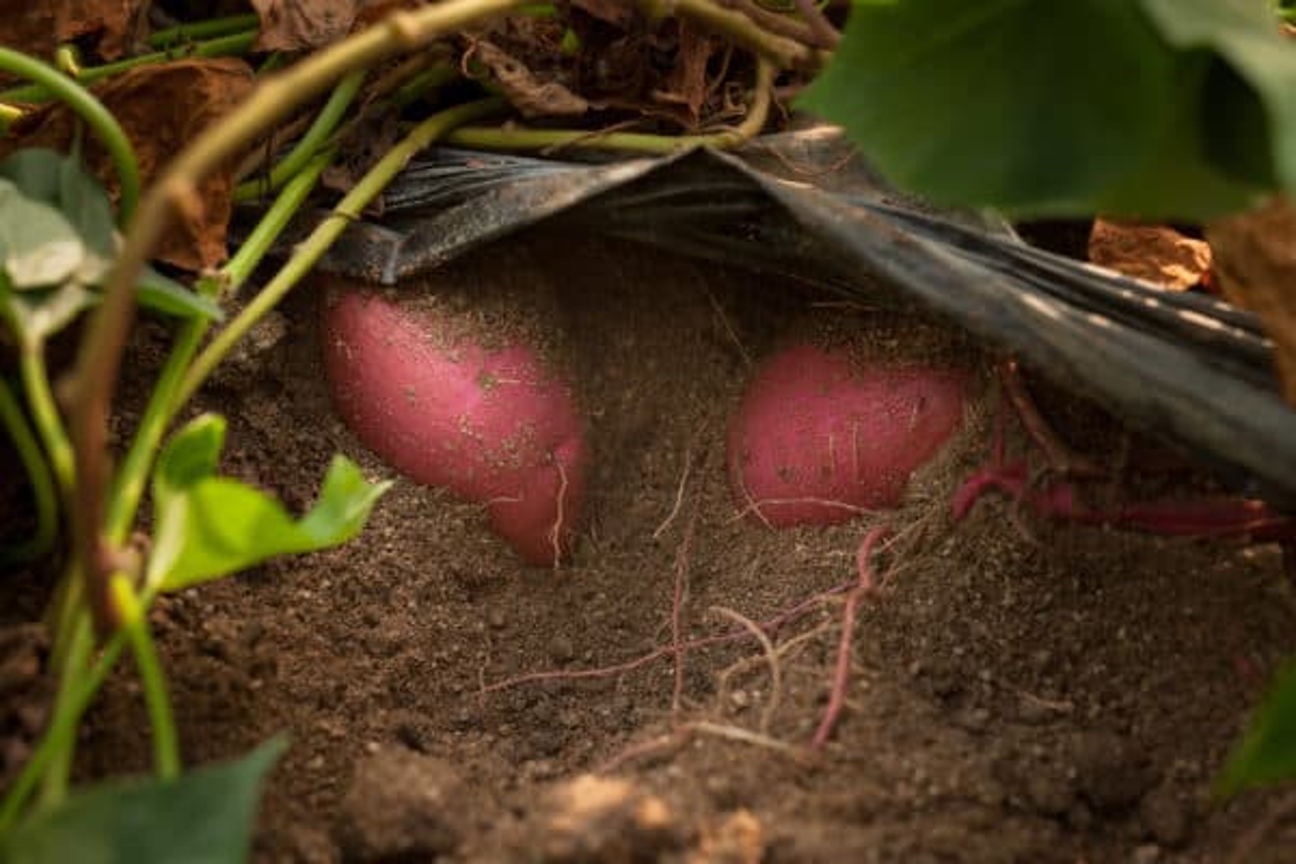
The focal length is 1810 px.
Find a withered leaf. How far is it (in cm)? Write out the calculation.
Location: (1150, 253)
Edge pixels: (1089, 238), (1208, 268)
Apparent size = √((1208 − 1089)² + (268 − 238)²) = 123 px
Actual size ≈ 4.2 cm
Distance = focal length × actual size ÷ apparent size = 1810 × 4.2 ÷ 123 = 61.8 cm
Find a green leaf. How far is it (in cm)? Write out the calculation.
Location: (238, 513)
Edge pixels: (156, 517), (372, 508)
Apparent size = √((372 − 156)² + (517 − 508)²) = 216 px
Actual size ≈ 6.2 cm
Distance = focal length × actual size ÷ apparent size = 1810 × 6.2 ÷ 216 = 52.0 cm
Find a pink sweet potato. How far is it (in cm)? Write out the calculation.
Location: (461, 415)
Edge pixels: (325, 305), (579, 510)
Apparent size = √((579 − 325)² + (510 − 305)²) = 326 px
Actual size ≈ 12.5 cm
Distance = focal length × actual size ÷ apparent size = 1810 × 12.5 ÷ 326 = 69.4 cm
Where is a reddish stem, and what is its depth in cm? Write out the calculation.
Location: (1132, 515)
Edge pixels: (960, 489), (1292, 528)
Apparent size = √((1292 − 960)² + (528 − 489)²) = 334 px
Actual size ≈ 10.9 cm
Distance = focal length × actual size ÷ apparent size = 1810 × 10.9 ÷ 334 = 59.1 cm
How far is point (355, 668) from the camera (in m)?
0.639
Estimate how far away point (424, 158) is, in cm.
69.9
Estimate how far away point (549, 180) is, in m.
0.659
